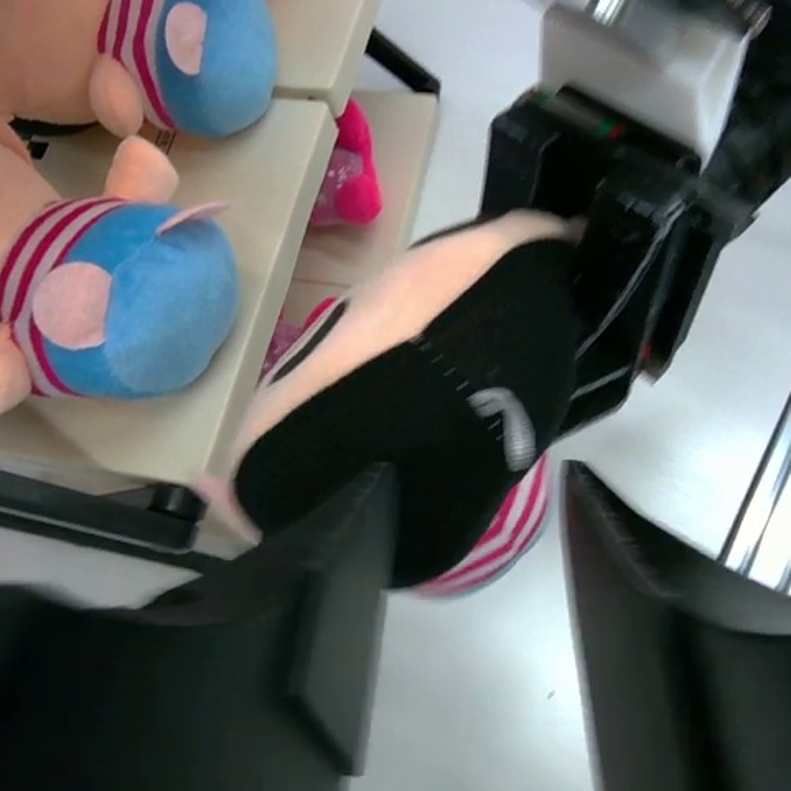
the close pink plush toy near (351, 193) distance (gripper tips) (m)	0.432
